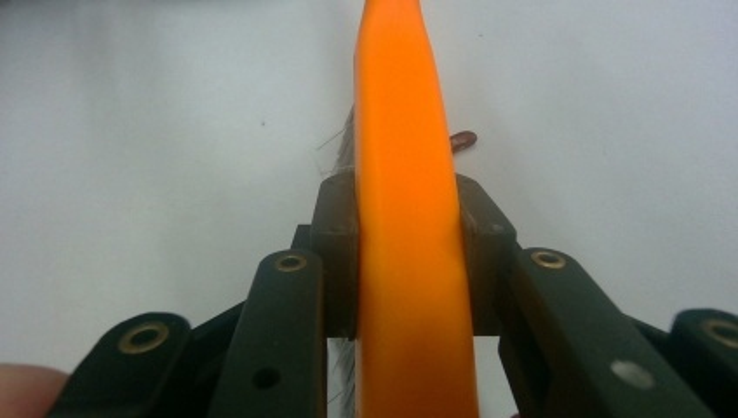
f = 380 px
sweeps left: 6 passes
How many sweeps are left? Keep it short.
6 passes
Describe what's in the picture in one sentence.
A dark two-jawed gripper is holding a bright orange object with some bristles showing beside it, over a plain whitish surface with a small brown thing on it.
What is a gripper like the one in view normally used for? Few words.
Grasping and holding objects
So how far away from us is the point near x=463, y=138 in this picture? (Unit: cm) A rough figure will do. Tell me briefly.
Looks like 16 centimeters.
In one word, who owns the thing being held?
Unknown
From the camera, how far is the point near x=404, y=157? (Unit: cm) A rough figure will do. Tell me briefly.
It's 8 centimeters away.
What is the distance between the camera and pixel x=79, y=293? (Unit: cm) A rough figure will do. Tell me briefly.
Its depth is about 15 centimeters.
